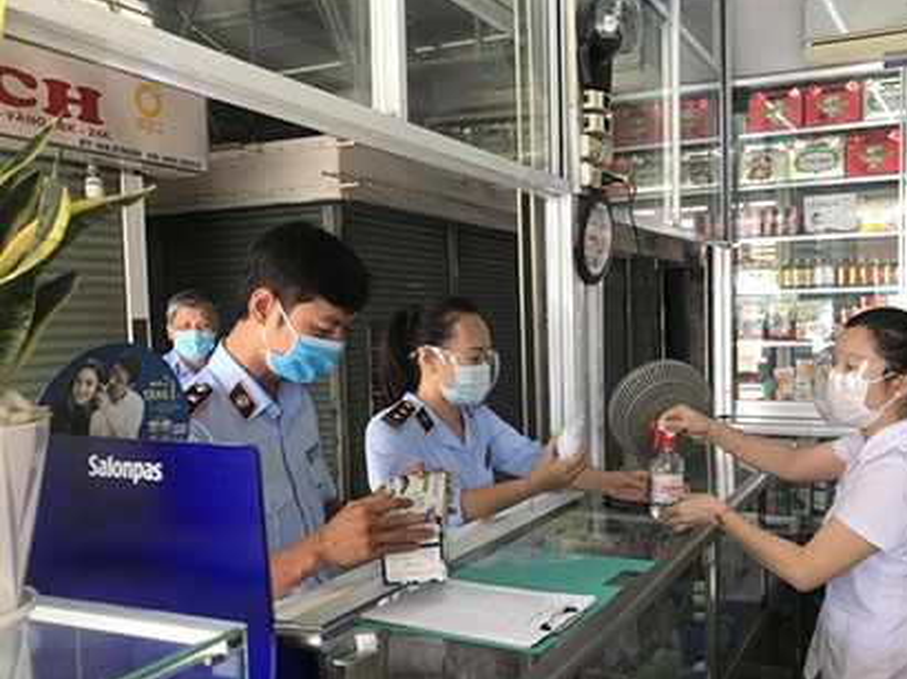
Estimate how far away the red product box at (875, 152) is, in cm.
462.9
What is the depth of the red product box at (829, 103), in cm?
464.1
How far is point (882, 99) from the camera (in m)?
4.582
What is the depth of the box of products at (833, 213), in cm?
479.3
